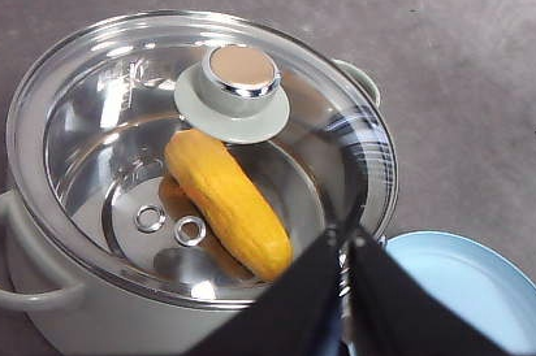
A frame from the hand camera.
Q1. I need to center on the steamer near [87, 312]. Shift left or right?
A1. left

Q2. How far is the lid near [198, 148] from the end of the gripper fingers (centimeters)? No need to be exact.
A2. 31 centimeters

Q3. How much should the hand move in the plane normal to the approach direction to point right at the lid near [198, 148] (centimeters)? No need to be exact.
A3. 11 centimeters left, 9 centimeters down

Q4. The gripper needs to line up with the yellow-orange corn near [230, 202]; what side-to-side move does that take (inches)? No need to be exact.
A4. 3 inches left

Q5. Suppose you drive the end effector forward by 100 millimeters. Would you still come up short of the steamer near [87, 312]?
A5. yep

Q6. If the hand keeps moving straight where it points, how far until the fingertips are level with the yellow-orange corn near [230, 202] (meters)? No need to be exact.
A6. 0.25 meters

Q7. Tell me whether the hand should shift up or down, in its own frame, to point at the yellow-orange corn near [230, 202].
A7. down

